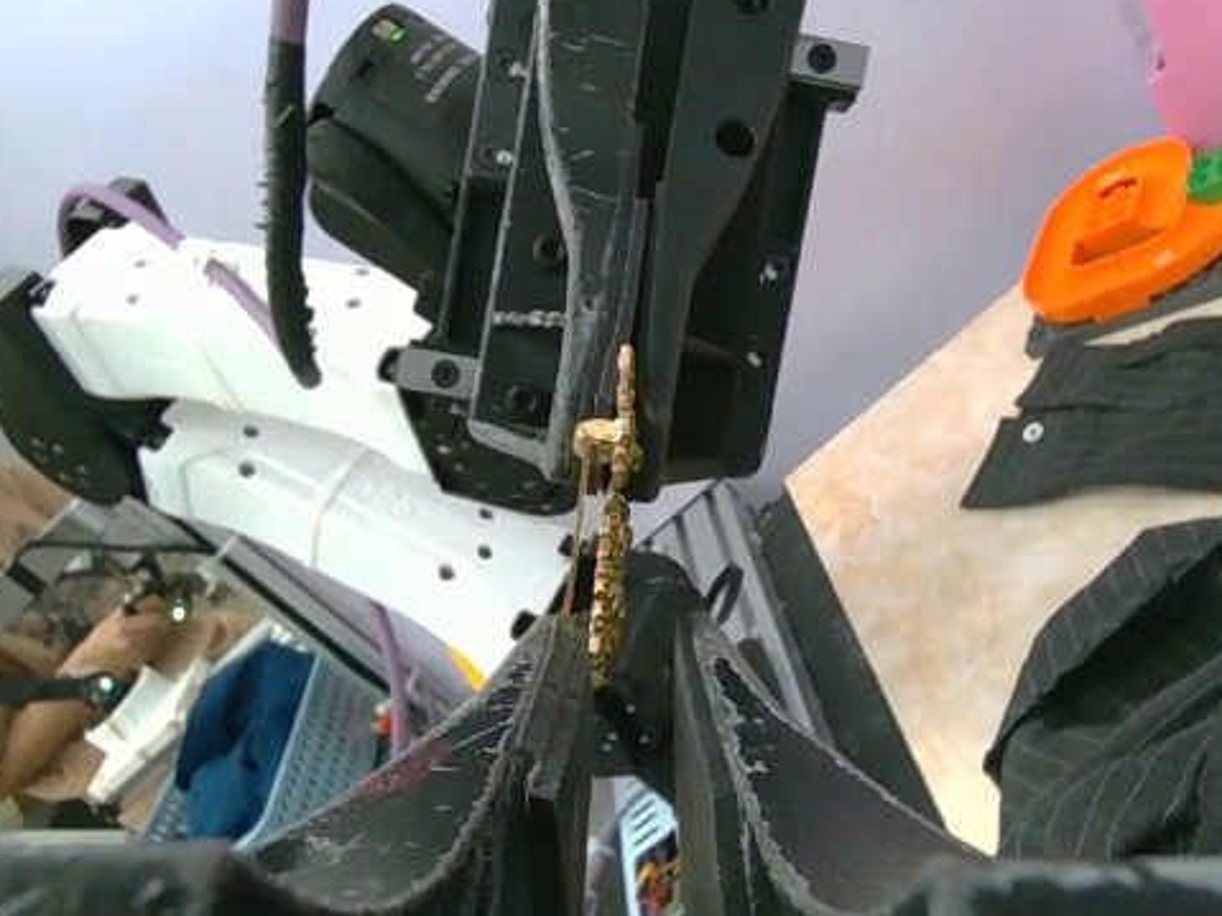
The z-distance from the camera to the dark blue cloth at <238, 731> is 934 millimeters.
